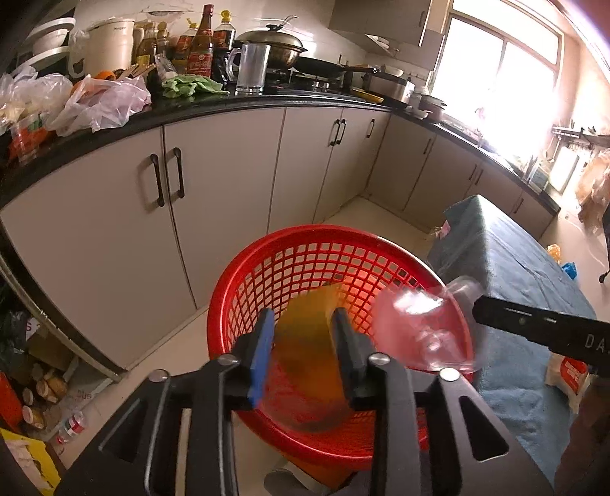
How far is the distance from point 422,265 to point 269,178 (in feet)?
2.152

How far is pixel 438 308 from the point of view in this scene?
178mm

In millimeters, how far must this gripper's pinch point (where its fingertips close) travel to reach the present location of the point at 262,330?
37

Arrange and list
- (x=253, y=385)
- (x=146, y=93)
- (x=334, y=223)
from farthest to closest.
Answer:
(x=334, y=223) > (x=146, y=93) > (x=253, y=385)

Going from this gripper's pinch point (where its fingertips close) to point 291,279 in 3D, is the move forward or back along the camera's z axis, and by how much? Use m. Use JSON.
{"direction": "forward", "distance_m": 0.106}

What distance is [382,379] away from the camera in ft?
0.220

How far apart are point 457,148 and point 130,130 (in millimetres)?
1711

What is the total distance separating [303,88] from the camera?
772 mm

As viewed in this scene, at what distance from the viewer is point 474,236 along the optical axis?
1.170 ft

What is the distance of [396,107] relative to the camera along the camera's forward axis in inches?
53.16

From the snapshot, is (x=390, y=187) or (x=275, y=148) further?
(x=390, y=187)

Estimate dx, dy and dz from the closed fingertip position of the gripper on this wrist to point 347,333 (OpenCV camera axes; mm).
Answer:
(19, -1, -37)

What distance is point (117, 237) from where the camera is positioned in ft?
1.304

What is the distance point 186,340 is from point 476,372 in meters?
0.900

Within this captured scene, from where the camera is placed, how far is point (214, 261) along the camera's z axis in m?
0.764

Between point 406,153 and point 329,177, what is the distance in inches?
29.57

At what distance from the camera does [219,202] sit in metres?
0.636

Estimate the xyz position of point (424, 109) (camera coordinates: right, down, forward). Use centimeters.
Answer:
(96.9, -115.8, 144.3)

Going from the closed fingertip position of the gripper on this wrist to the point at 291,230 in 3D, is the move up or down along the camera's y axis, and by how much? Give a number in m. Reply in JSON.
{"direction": "up", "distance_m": 0.055}

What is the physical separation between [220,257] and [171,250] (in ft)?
0.735

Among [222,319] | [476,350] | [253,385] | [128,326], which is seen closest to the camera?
[253,385]

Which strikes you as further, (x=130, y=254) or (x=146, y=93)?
(x=130, y=254)

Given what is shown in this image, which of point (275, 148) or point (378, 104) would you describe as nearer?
point (275, 148)

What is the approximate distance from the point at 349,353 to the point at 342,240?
6.33 inches

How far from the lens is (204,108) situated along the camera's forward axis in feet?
1.343

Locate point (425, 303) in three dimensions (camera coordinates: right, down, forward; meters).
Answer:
(0.107, 0.044, 0.184)

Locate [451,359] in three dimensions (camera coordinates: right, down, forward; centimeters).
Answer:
(11.3, 8.1, 14.0)
